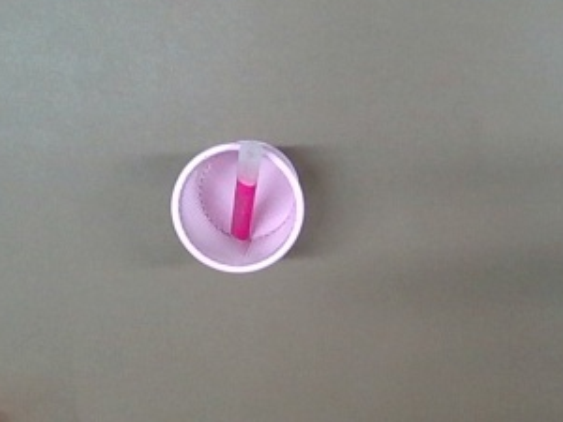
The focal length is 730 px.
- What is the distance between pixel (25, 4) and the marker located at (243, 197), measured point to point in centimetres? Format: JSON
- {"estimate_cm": 23.2}
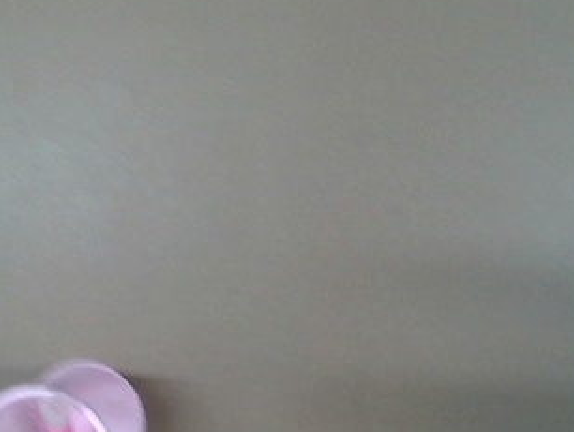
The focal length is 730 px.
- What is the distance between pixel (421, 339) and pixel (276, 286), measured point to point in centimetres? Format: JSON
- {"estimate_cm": 10.2}
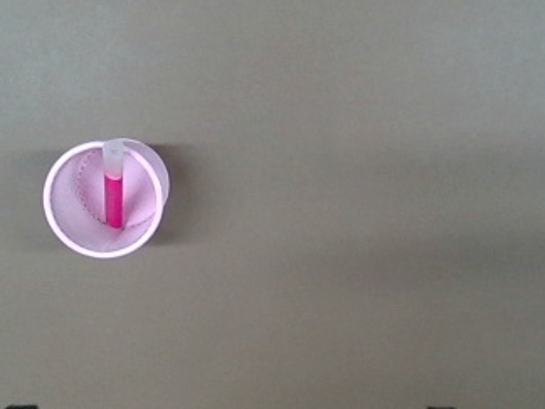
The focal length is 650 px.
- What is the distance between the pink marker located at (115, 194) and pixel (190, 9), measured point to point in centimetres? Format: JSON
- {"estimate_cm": 17.8}
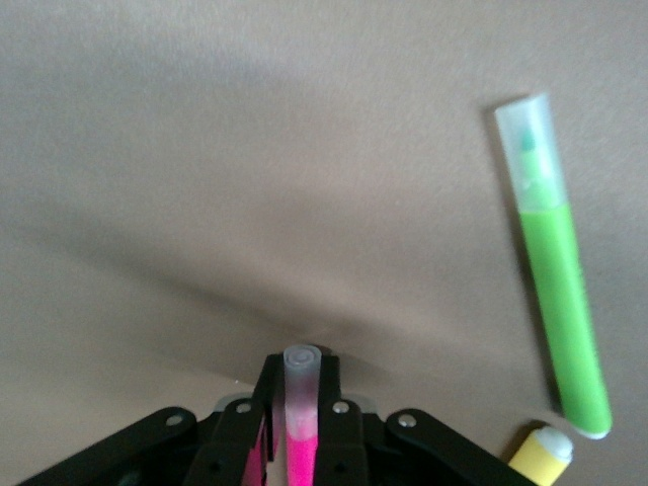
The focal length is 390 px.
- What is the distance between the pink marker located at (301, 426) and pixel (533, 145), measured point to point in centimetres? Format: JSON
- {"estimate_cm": 13.1}
